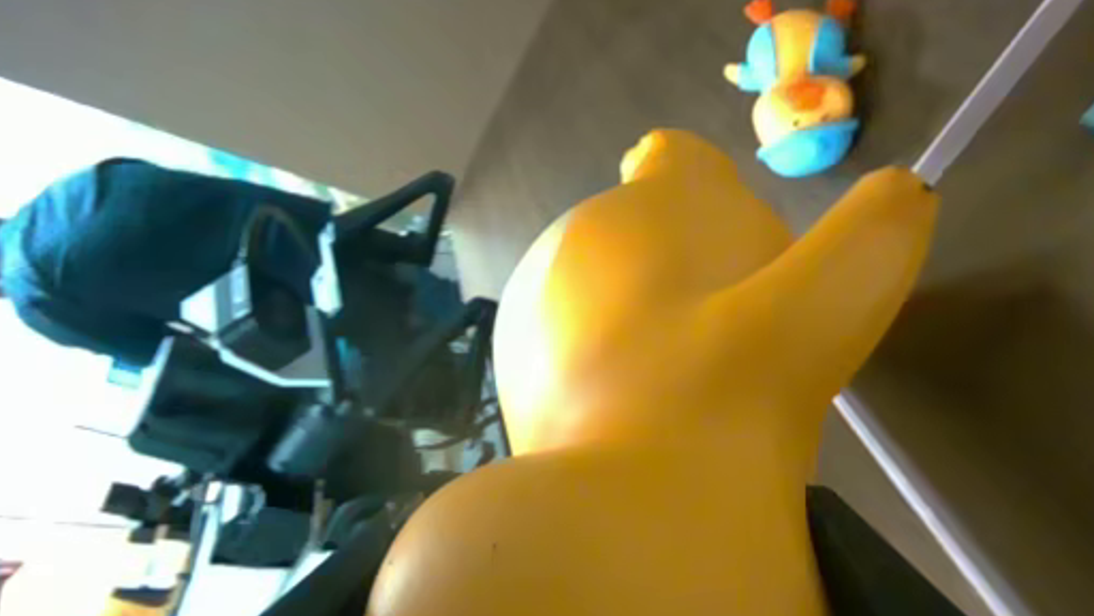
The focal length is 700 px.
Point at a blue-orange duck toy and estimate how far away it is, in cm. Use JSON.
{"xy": [798, 69], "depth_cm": 38.7}
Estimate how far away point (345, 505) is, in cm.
45.8
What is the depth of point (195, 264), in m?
0.41
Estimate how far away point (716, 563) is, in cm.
7.1
